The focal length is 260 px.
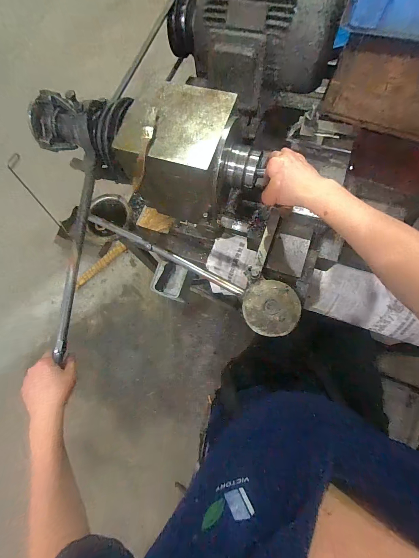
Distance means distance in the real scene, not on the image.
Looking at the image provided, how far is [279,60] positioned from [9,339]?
168.0 cm

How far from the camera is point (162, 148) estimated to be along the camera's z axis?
0.425 m

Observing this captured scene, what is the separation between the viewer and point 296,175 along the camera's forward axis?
0.382m

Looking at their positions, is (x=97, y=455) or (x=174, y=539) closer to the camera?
(x=174, y=539)

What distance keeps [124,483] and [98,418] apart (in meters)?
0.304

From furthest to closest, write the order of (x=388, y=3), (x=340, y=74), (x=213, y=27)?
(x=213, y=27) > (x=340, y=74) > (x=388, y=3)

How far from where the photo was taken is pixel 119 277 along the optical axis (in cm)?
147.1

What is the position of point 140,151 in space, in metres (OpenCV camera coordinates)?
(-0.112, -0.206, 0.418)

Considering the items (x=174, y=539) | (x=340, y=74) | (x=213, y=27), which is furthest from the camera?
(x=213, y=27)

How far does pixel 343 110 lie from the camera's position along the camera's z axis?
51.5 centimetres

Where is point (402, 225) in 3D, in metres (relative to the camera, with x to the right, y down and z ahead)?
(0.231, -0.064, 0.309)

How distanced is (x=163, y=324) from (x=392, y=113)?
4.072 ft

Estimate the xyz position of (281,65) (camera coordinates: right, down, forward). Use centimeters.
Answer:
(15.7, -46.4, 56.3)

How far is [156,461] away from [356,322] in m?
1.108

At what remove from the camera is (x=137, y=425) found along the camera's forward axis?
49.80 inches

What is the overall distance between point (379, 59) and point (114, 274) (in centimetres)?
137.2

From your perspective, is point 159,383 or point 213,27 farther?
point 159,383

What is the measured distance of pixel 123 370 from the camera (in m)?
1.367

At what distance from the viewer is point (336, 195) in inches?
13.86

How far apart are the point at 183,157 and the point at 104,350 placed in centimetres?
124.7

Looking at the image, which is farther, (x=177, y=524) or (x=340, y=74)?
(x=340, y=74)

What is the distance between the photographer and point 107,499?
1.123 metres

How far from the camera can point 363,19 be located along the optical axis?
15.22 inches
